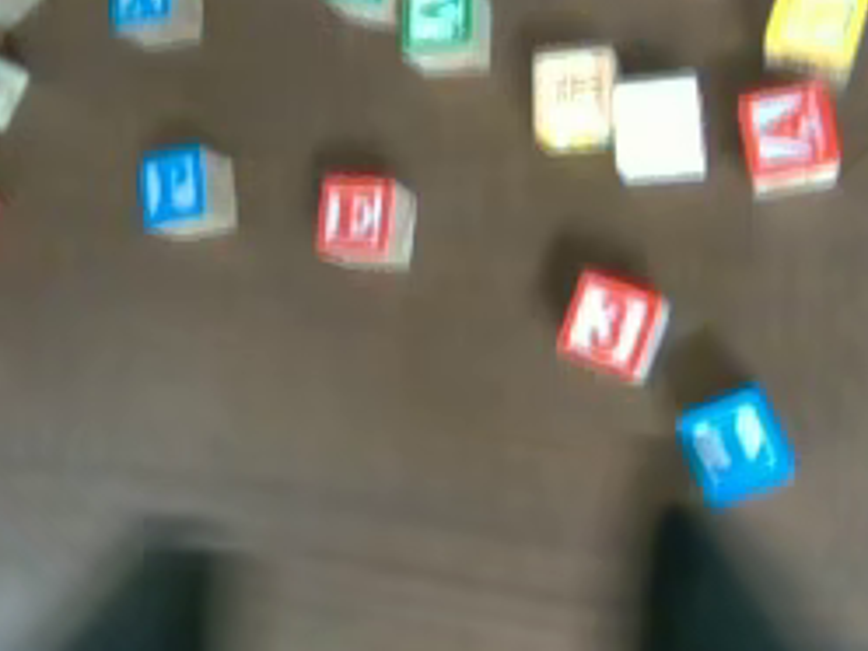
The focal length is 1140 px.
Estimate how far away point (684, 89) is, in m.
0.42
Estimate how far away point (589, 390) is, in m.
0.43
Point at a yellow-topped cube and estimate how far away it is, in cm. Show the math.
Location: (813, 29)
Edges: (775, 9), (863, 33)
Apparent size = sqrt((863 - 775)^2 + (33 - 9)^2) = 91 px
Real size: about 3.1 cm
Depth = focal length * real size / apparent size = 1140 * 3.1 / 91 = 38.8 cm
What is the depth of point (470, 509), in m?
0.44
